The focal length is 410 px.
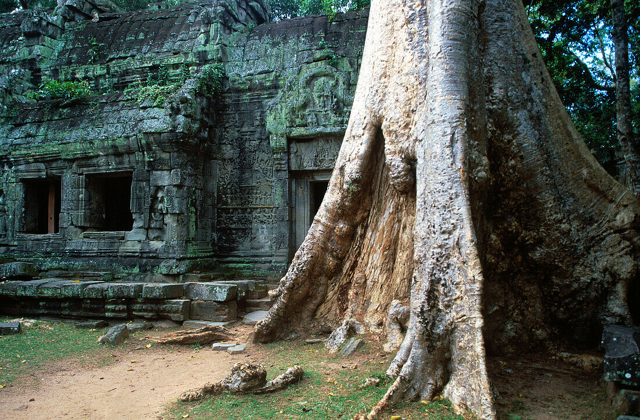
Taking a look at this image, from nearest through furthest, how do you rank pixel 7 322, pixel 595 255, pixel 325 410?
pixel 325 410 → pixel 595 255 → pixel 7 322

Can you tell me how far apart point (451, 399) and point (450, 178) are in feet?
4.44

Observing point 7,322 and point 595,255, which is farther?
point 7,322

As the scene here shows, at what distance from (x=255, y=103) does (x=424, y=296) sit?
6.18 meters

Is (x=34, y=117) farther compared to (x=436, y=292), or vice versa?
(x=34, y=117)

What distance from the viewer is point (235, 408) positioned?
257 centimetres

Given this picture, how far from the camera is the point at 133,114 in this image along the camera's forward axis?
7.33 metres

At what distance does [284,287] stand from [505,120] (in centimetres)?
239

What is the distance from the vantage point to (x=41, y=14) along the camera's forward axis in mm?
9227

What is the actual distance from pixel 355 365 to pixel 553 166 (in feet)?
7.16

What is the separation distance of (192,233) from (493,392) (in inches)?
230

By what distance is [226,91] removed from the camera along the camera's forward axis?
26.2 ft

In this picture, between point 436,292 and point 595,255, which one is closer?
point 436,292

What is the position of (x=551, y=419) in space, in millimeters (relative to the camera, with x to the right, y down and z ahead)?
(1284, 1162, 2281)

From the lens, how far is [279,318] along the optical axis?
13.0 feet

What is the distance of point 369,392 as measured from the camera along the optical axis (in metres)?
2.59

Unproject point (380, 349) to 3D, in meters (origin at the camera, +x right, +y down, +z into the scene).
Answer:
(0.48, 1.11, 3.25)

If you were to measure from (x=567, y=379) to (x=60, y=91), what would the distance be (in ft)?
31.6

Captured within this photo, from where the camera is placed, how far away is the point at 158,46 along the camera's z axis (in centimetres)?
845

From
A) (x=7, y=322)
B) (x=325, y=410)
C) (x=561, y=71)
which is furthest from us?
(x=561, y=71)

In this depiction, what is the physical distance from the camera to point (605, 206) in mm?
3211

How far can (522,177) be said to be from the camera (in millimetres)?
3254

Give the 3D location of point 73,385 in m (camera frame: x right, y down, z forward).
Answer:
(-1.99, 1.41, 3.31)
